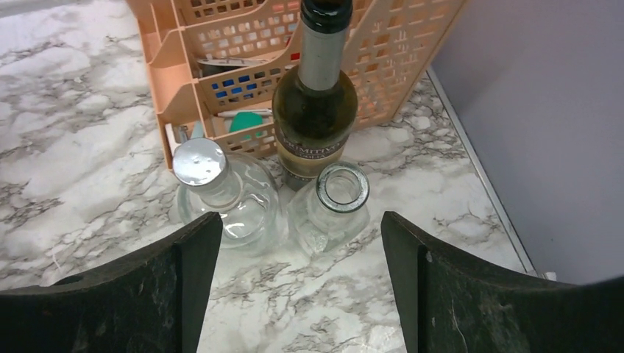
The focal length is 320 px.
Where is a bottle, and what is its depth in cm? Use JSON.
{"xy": [315, 97], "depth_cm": 23.3}
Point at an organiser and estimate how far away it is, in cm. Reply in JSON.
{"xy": [191, 29], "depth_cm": 40.4}
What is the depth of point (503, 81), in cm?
43.1
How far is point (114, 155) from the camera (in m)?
0.437
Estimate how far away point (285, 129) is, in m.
0.265
